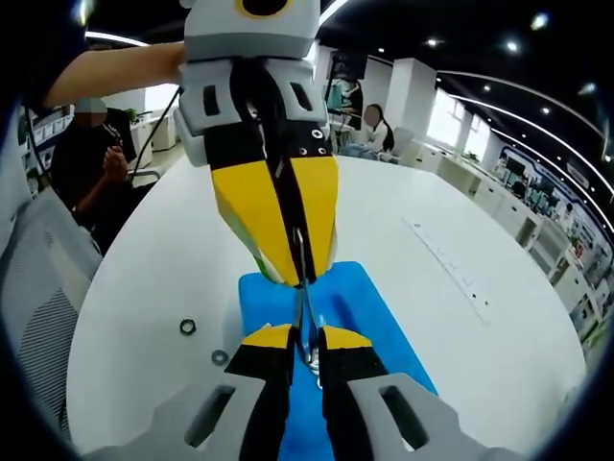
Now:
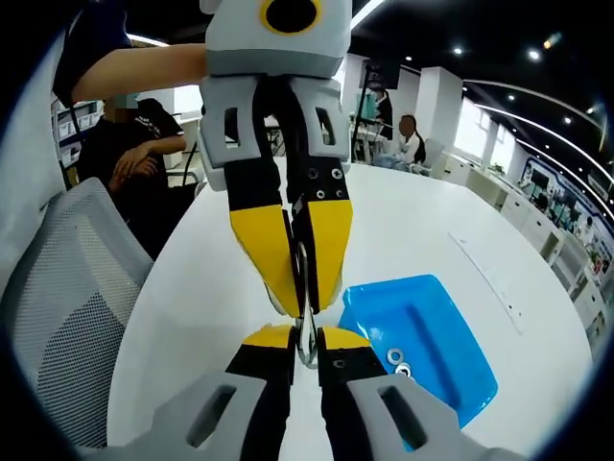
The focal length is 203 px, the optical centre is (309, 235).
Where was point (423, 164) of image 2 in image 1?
[392, 153]
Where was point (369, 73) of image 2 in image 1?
[336, 64]
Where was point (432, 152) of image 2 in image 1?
[401, 140]
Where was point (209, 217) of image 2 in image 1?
[152, 213]
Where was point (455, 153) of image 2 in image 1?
[427, 141]
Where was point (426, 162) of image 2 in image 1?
[395, 151]
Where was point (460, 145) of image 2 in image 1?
[433, 134]
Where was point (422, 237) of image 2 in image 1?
[367, 221]
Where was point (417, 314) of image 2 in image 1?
[344, 304]
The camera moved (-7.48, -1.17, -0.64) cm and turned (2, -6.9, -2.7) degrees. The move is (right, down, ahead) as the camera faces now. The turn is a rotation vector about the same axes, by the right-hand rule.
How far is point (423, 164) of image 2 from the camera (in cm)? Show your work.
Same point in image 1: (392, 153)
Lens distortion: too large to triangulate
Estimated depth ≈ 197.7 cm
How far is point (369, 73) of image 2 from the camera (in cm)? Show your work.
Same point in image 1: (336, 64)
Lens distortion: too large to triangulate
Estimated depth ≈ 138.8 cm
